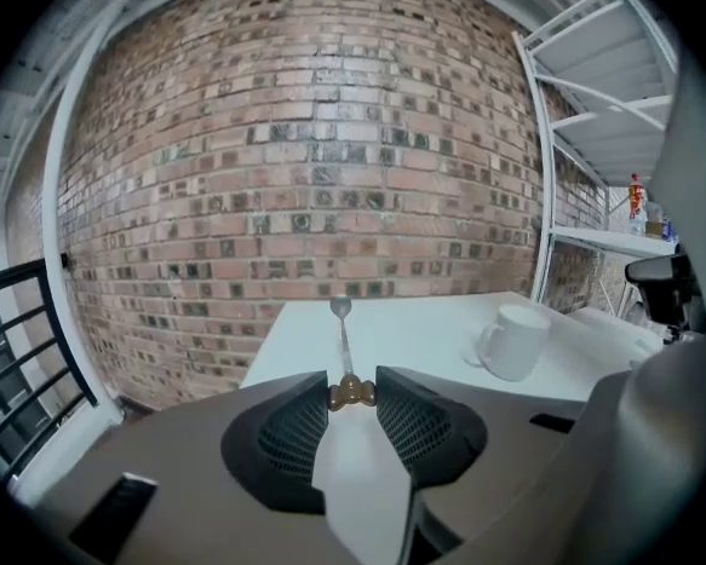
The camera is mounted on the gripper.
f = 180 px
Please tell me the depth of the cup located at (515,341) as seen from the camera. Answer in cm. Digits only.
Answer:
18.7
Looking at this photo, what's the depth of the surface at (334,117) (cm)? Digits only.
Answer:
38.0
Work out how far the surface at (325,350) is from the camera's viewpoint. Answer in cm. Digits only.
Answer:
30.5
